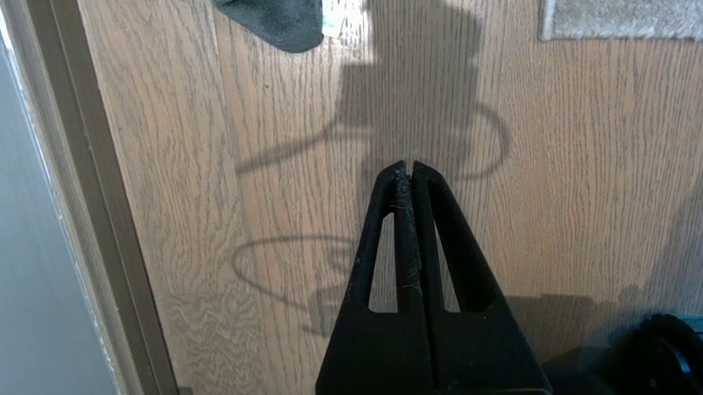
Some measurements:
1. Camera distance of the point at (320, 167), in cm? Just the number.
44.4
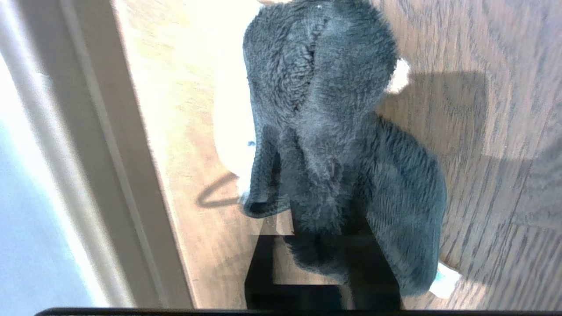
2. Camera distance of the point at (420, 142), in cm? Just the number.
12.7
